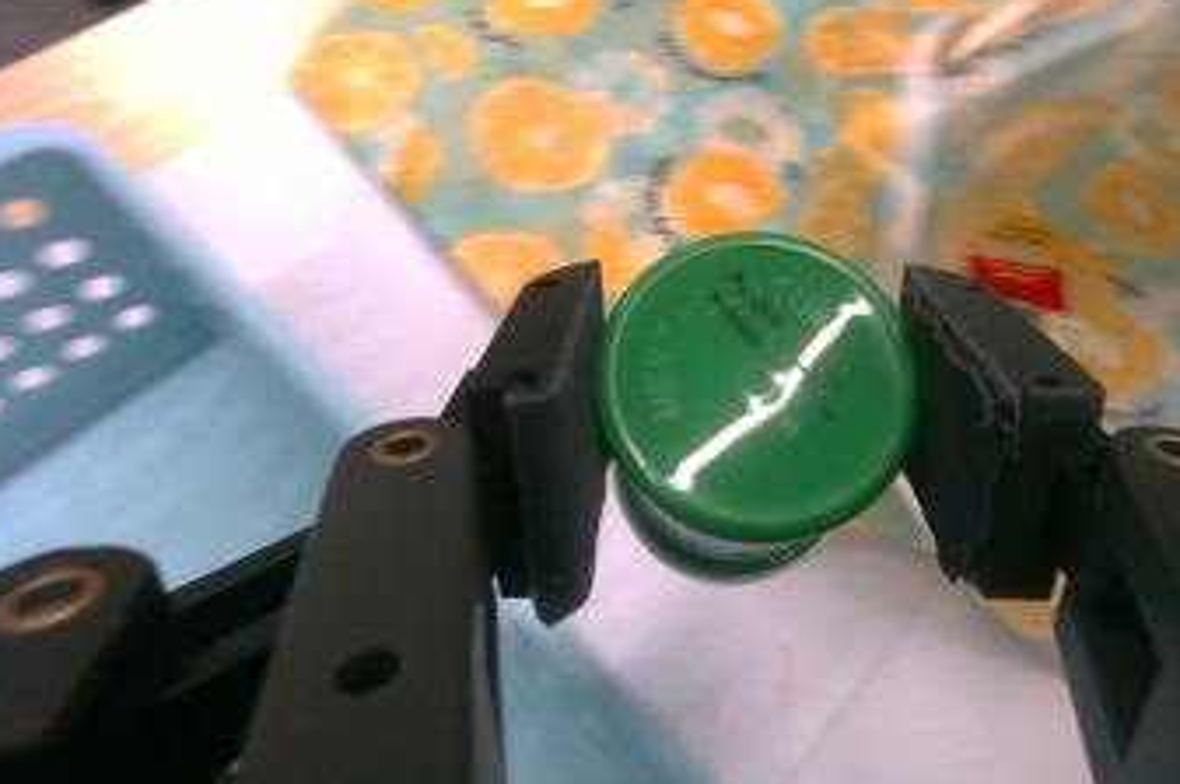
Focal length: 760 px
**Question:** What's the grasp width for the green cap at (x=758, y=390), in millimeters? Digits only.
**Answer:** 37

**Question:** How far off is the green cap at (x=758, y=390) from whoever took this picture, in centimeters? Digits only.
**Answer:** 8.6

